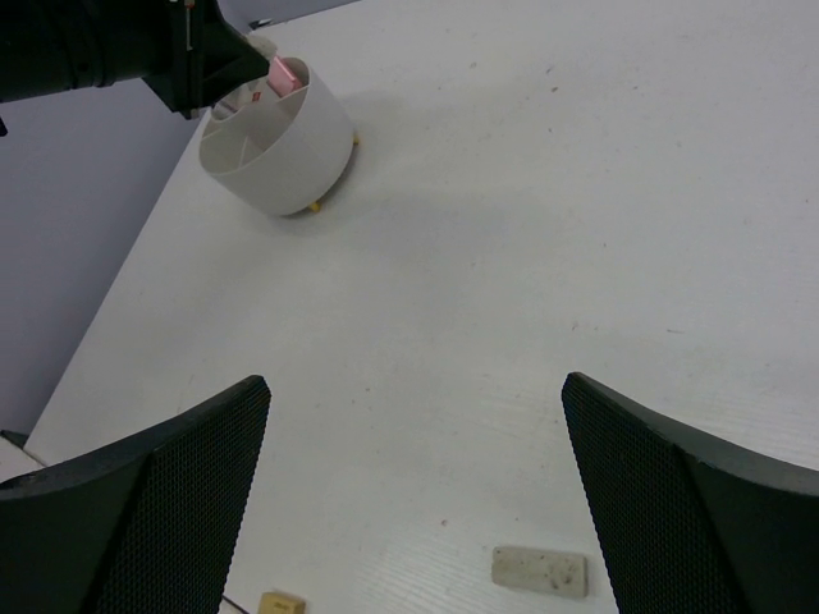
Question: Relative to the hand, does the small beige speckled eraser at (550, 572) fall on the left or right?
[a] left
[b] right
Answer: b

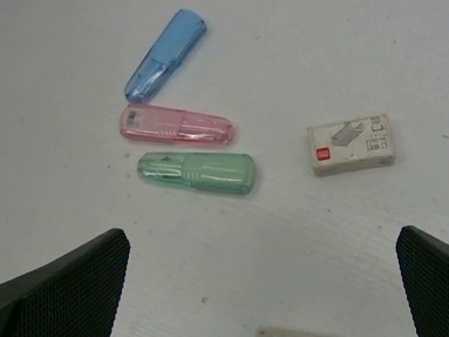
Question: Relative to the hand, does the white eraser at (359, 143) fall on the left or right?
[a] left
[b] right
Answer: b

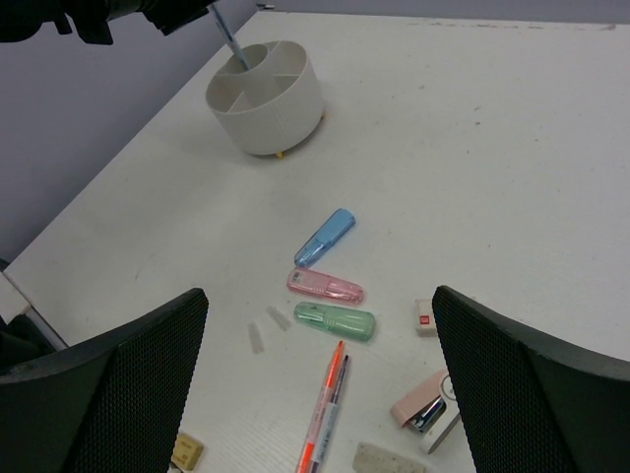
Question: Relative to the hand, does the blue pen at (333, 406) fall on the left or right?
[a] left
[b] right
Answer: b

